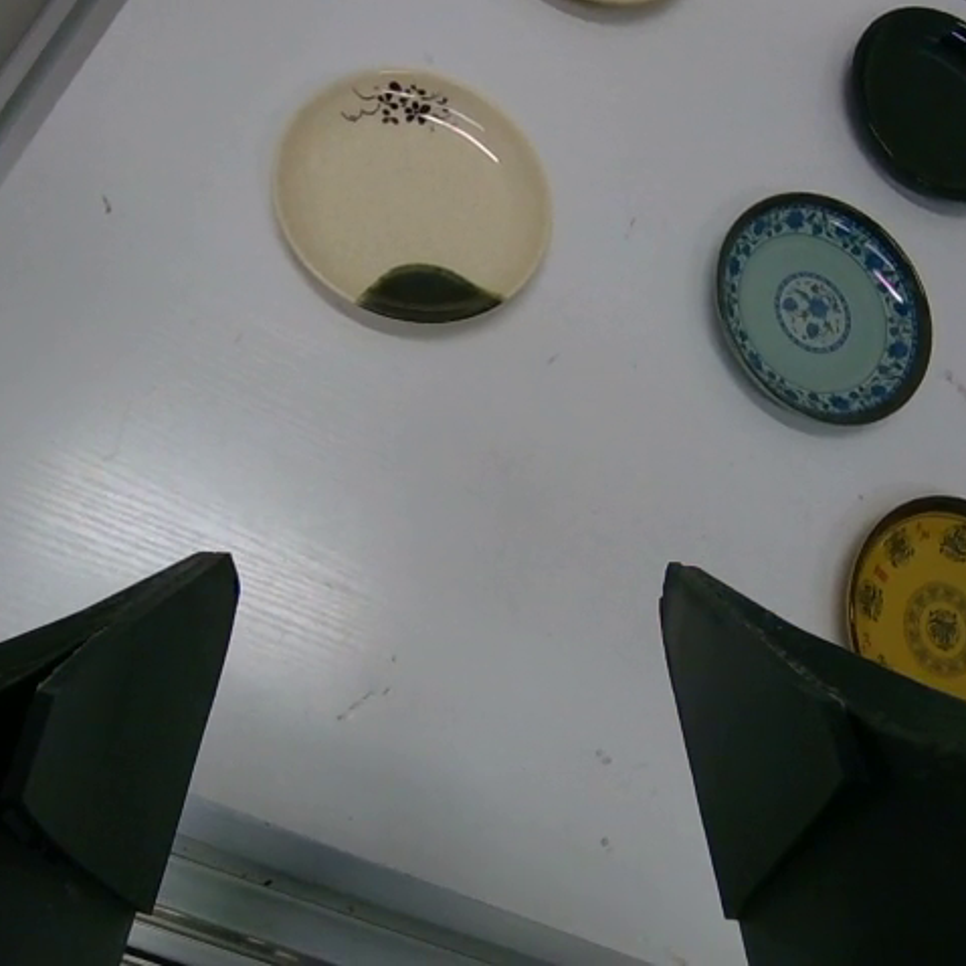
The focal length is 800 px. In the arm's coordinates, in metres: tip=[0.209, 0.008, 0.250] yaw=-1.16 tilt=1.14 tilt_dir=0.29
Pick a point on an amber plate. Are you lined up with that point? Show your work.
Amber plate: pixel (952, 601)
Going straight down, the gripper lands at: (330, 640)
Gap right in the image ≈ 0.363 m
Gap up in the image ≈ 0.030 m
Image right, in the arm's axes = (cos(yaw), sin(yaw)) = (cos(-1.16), sin(-1.16)) = (0.399, -0.917)
Image up, in the arm's axes = (-sin(yaw), cos(yaw)) = (0.917, 0.399)
Move = gap right * image right + gap up * image up = 0.363 * (0.399, -0.917) + 0.030 * (0.917, 0.399) = (0.172, -0.321) m
Goal = tip + move = (0.209, 0.008) + (0.172, -0.321) = (0.381, -0.313) m
Distance to move = sqrt(0.172^2 + (-0.321)^2) = 0.364 m
Lined up (within 0.02 m)? 0.364 >= 0.02, so no
